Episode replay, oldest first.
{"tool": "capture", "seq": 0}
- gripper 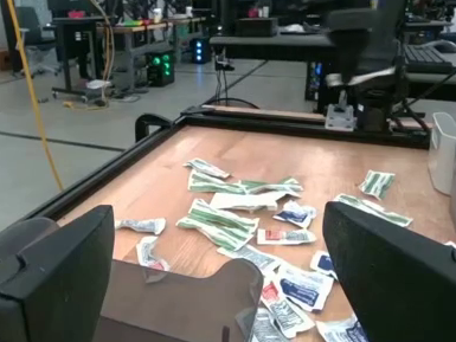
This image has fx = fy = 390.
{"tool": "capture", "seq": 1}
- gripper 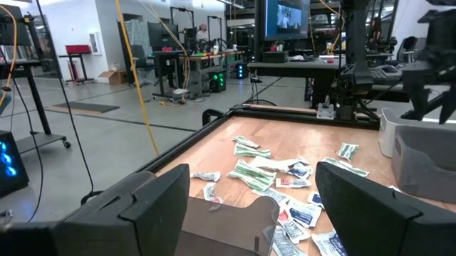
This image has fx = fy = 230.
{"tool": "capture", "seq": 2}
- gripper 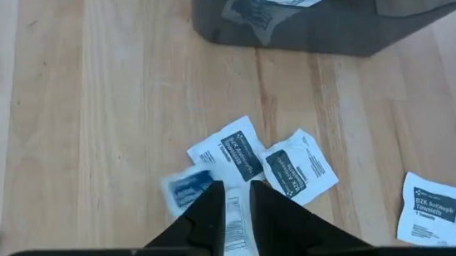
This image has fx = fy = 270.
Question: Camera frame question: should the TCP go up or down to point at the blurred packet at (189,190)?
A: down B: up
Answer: A

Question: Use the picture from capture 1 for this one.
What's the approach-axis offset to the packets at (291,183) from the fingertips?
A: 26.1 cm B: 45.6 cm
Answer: A

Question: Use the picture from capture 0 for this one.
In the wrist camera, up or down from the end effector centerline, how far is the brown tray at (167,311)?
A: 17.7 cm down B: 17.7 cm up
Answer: A

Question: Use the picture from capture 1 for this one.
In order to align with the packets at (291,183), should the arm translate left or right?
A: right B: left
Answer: A

